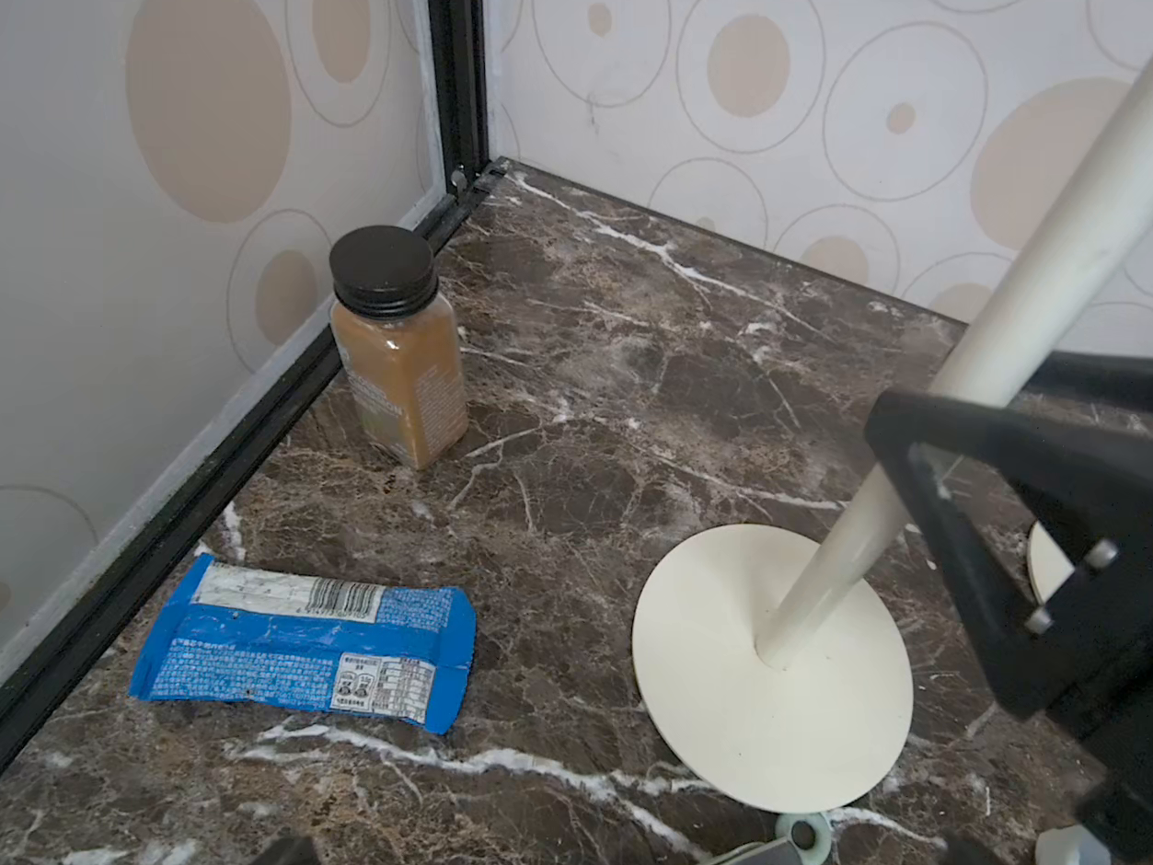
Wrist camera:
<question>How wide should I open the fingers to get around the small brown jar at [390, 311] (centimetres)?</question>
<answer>roughly 5 cm</answer>
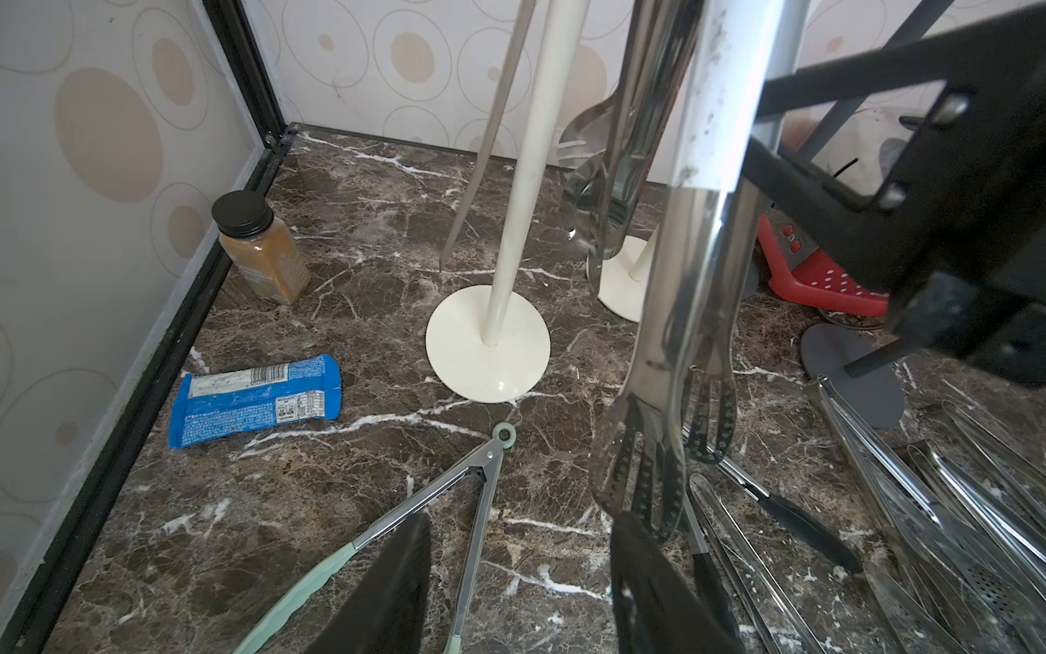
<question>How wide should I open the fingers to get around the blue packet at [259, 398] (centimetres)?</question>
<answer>roughly 5 cm</answer>
